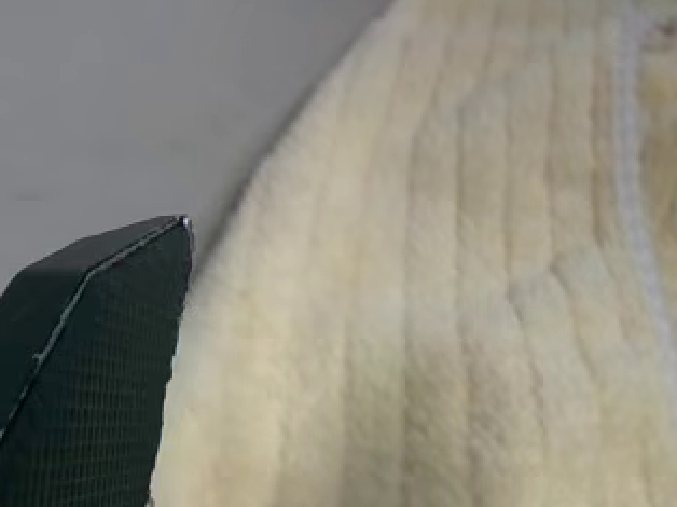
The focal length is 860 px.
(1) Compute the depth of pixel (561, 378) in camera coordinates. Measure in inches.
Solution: 7.2 inches.
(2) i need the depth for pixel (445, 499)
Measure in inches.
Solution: 6.5 inches.
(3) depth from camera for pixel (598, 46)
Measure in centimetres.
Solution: 27.5 centimetres.
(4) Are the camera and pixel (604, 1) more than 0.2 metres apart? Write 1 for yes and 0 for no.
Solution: 1
